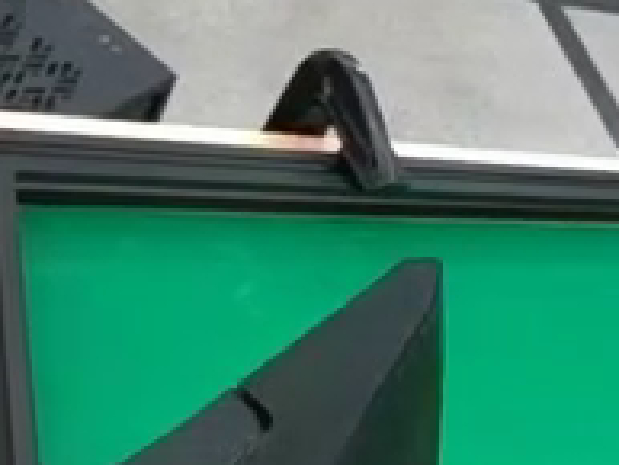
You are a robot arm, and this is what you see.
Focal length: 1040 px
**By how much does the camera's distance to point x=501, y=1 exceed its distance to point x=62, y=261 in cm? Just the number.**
179.7

